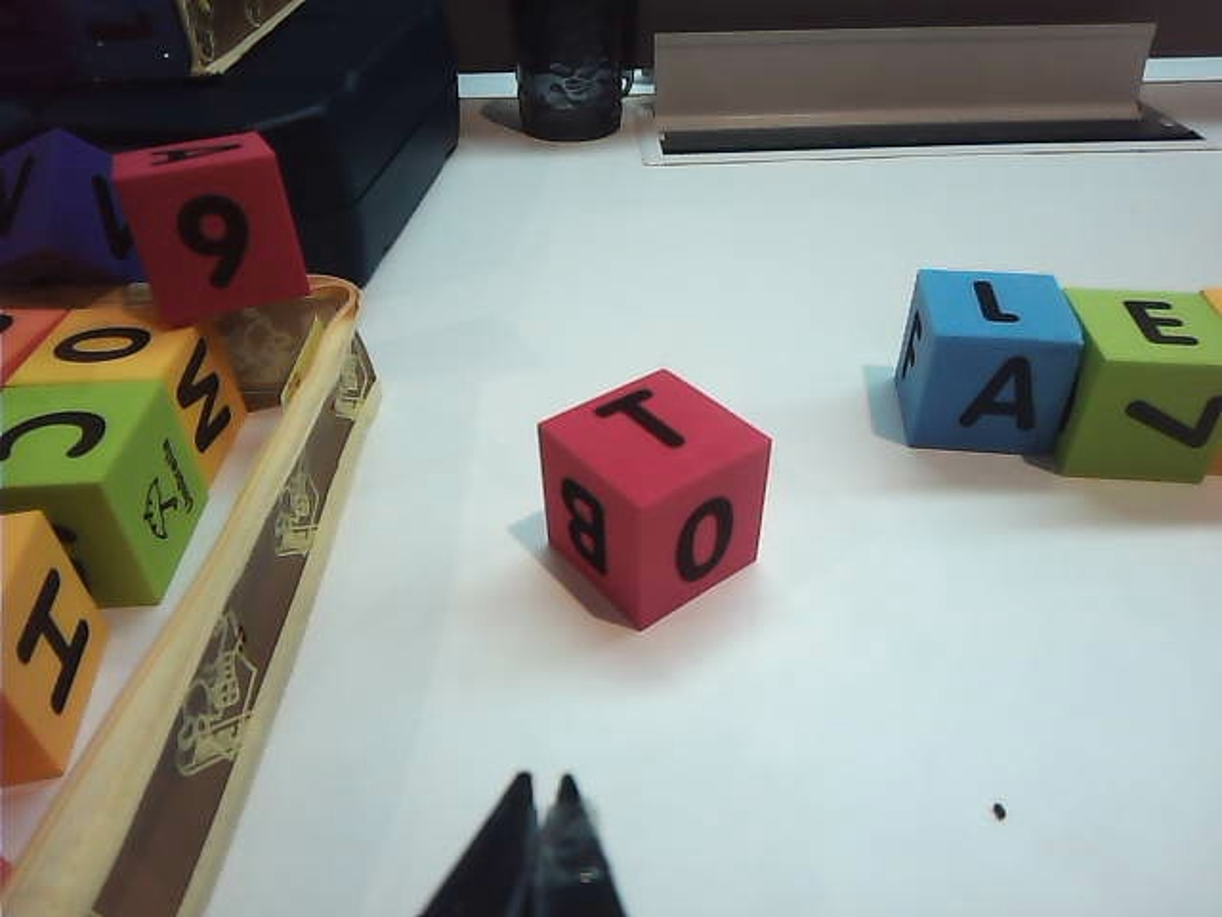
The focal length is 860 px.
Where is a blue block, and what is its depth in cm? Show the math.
Position in the image: (990, 354)
Edges: (899, 354), (1078, 367)
Apparent size = √((1078 − 899)² + (367 − 354)²) = 179 px
Physical size ≈ 6.5 cm
Distance from the camera = focal length × physical size ÷ apparent size = 860 × 6.5 ÷ 179 = 31.2 cm
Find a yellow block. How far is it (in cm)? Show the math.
Position in the image: (58, 631)
Edges: (54, 533), (54, 776)
Apparent size = 776 − 533 = 243 px
Physical size ≈ 6.4 cm
Distance from the camera = focal length × physical size ÷ apparent size = 860 × 6.4 ÷ 243 = 22.7 cm
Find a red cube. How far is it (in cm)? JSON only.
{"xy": [655, 476], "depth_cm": 24.3}
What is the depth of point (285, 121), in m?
0.380
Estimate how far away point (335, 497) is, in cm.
31.0
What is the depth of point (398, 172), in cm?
47.5
